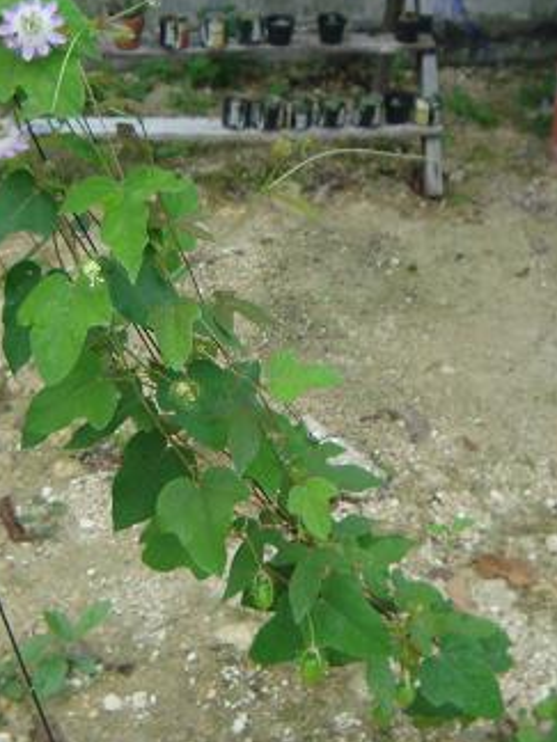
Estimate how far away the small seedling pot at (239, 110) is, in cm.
398.4
